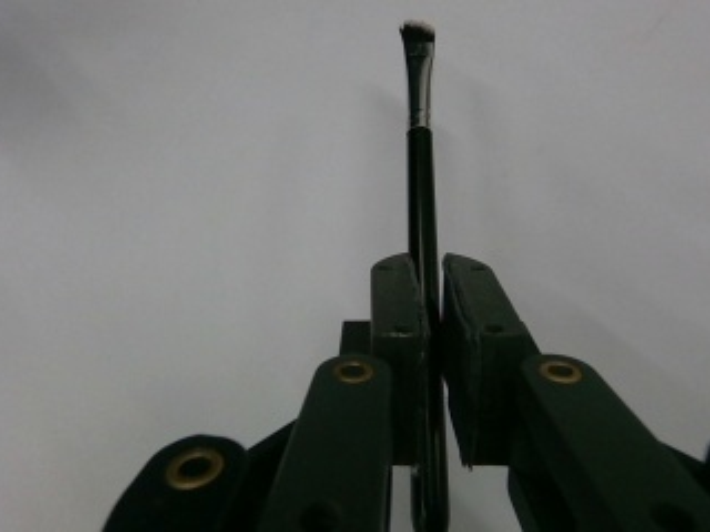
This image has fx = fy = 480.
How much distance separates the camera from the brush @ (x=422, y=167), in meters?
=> about 0.115 m
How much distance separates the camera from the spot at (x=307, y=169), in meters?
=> about 0.176 m
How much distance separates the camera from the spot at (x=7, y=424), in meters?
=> about 0.142 m
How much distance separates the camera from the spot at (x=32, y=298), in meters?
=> about 0.163 m
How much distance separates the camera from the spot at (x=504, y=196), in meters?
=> about 0.160 m
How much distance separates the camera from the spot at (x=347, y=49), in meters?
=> about 0.209 m
